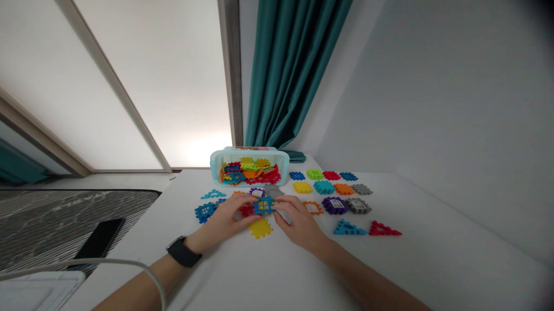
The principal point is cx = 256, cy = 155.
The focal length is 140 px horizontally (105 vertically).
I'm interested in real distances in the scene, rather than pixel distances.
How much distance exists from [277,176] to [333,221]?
0.225 m

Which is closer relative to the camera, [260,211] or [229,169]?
[260,211]

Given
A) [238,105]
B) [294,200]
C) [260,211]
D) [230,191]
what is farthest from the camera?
[238,105]

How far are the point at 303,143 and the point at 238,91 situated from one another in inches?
29.10

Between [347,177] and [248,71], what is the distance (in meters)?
0.911

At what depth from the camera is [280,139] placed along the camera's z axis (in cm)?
95.1

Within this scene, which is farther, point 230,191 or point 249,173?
point 249,173

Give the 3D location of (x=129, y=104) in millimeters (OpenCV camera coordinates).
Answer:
(-883, -474, 943)

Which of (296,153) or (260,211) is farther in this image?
(296,153)

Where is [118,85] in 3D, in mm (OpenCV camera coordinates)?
(-862, -584, 849)

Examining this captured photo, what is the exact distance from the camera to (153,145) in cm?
127.4

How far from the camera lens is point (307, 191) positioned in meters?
0.440

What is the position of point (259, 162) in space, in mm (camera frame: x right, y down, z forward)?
(15, 39, 522)

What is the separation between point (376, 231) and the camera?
336 millimetres

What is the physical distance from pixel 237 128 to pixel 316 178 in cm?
75.9

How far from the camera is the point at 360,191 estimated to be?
0.464 meters

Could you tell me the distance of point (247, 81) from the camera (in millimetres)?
838

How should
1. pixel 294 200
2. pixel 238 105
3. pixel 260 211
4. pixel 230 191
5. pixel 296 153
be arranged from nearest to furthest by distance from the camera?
pixel 294 200 < pixel 260 211 < pixel 230 191 < pixel 238 105 < pixel 296 153

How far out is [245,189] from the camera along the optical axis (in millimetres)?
461

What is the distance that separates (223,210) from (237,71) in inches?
36.89

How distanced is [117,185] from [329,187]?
1.754 m

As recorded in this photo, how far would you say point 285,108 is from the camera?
0.842 m

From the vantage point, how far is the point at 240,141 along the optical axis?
1.123 meters
